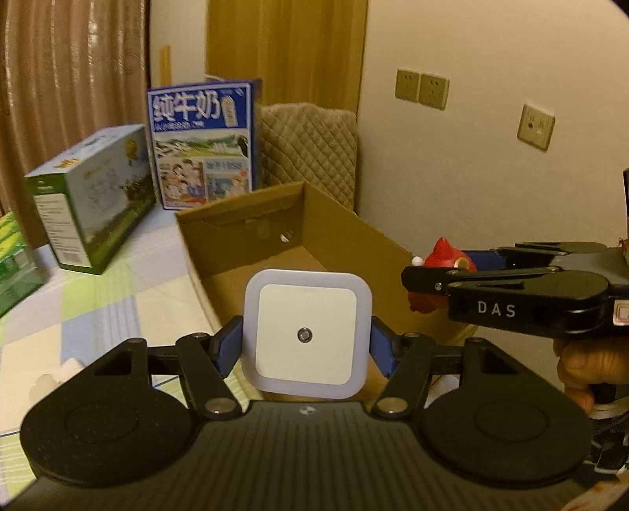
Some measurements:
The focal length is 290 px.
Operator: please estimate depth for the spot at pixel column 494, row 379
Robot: 2.4 inches
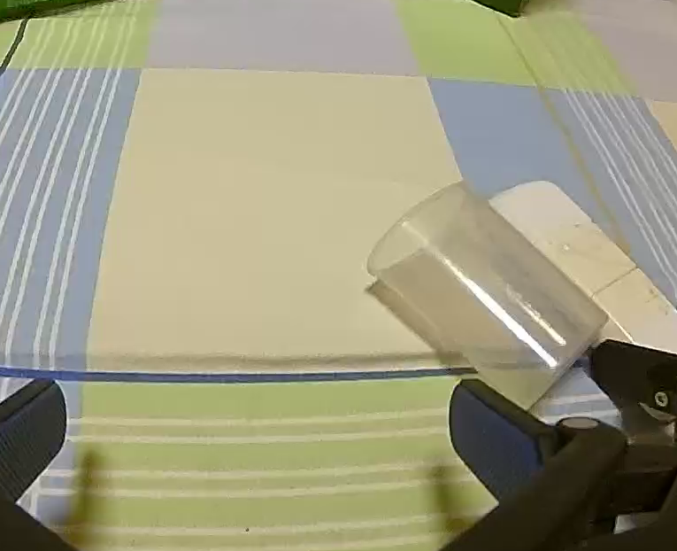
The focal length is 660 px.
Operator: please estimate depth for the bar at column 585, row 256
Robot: 9.4 inches
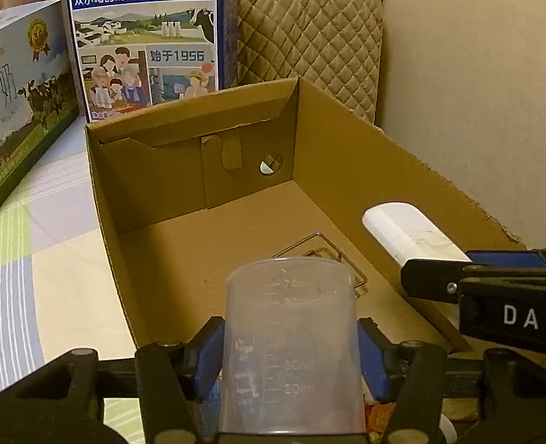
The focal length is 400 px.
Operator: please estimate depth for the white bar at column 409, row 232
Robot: 7.9 inches
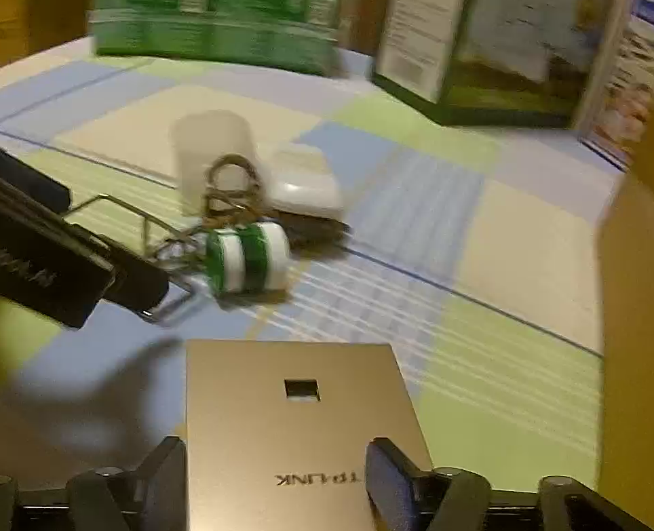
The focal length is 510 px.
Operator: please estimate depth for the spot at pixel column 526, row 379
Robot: 8.8 inches
